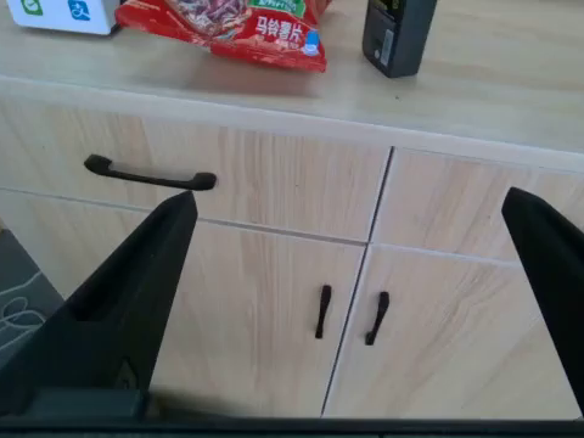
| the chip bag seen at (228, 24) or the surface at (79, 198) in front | chip bag seen at (228, 24) |
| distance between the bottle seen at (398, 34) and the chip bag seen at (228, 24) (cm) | 14.7 |
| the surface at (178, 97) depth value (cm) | 34.9 |
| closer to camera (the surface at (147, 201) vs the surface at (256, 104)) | surface at (256, 104) |
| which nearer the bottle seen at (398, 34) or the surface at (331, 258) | bottle seen at (398, 34) |
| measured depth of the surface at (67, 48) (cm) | 39.7 |
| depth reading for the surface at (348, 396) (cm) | 81.7 |
